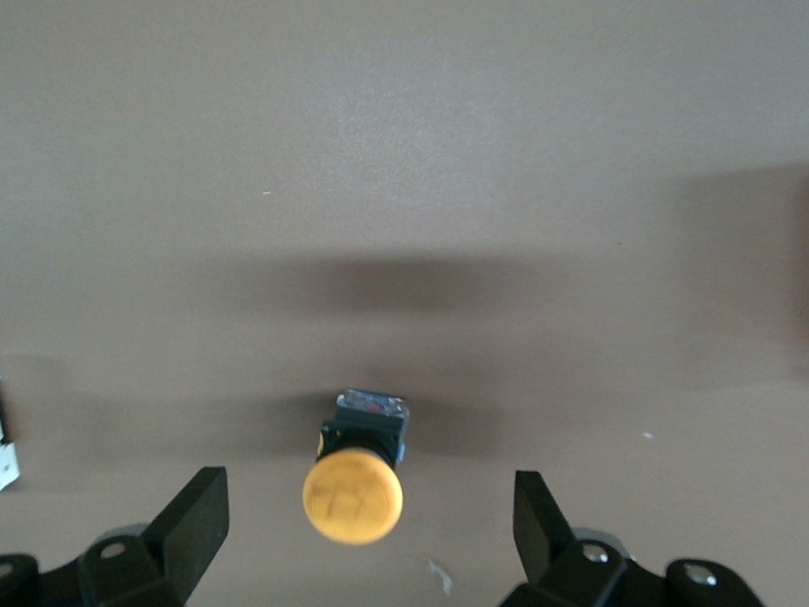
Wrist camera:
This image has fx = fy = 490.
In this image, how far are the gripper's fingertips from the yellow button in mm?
27

